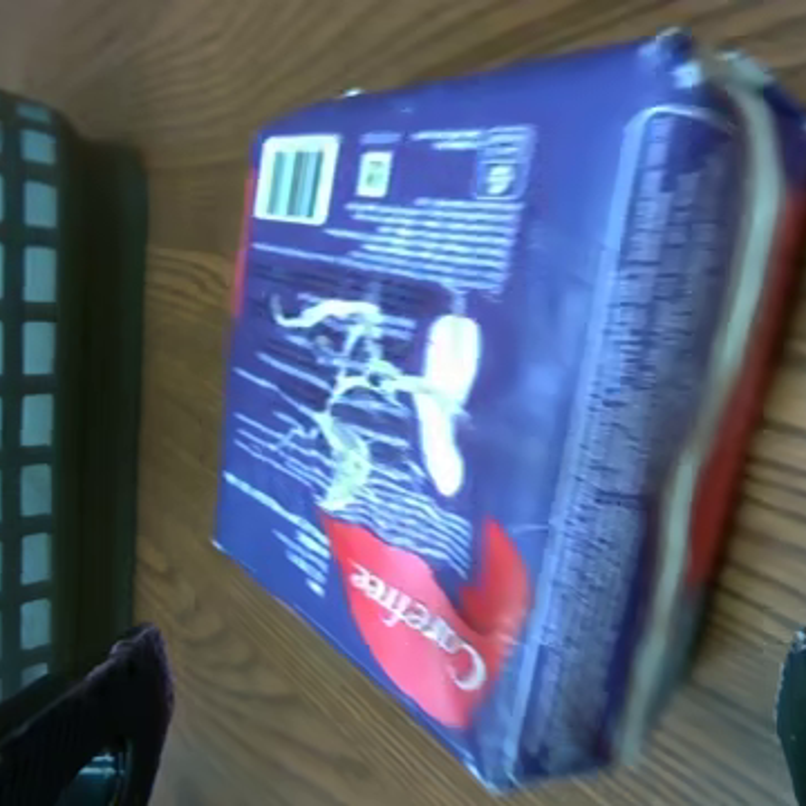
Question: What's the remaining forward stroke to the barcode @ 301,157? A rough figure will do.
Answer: 0.10 metres

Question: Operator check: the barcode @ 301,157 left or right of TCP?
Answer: Left

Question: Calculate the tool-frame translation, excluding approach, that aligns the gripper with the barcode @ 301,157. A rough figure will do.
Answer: Left: 0.04 metres; up: 0.05 metres

